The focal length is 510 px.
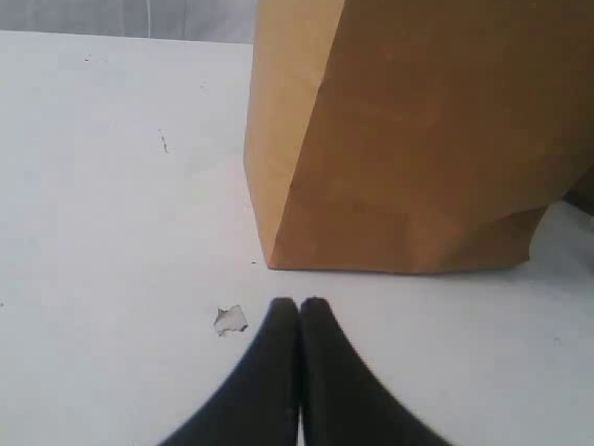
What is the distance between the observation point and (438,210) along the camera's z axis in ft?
1.184

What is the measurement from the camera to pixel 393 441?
2.62 inches

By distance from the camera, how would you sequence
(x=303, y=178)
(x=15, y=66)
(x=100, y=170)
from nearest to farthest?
(x=303, y=178), (x=100, y=170), (x=15, y=66)

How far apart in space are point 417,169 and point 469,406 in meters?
0.146

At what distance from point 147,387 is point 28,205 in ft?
0.632

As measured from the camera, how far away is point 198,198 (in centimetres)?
43.6

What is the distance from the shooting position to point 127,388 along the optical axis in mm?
285

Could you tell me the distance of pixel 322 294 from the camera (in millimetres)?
354

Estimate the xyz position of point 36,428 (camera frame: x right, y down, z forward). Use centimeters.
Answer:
(-12.8, 10.1, 25.9)

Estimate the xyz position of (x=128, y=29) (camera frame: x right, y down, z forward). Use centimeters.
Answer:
(-24.4, -28.0, 73.8)

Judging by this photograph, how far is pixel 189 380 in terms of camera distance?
0.966ft

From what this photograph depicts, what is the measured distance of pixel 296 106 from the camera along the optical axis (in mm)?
319

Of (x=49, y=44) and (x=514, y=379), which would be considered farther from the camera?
(x=49, y=44)

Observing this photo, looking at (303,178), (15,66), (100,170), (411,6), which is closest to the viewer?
(411,6)

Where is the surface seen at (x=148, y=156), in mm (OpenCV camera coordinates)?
(-137, -61, 473)

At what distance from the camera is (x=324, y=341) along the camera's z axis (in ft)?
0.315

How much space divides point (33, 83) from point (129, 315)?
0.353 m

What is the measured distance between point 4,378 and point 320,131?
0.719 feet

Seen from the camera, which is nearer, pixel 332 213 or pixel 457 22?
pixel 457 22

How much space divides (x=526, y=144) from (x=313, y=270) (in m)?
0.169

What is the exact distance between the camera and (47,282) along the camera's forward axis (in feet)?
1.104

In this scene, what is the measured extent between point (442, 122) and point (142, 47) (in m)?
0.502
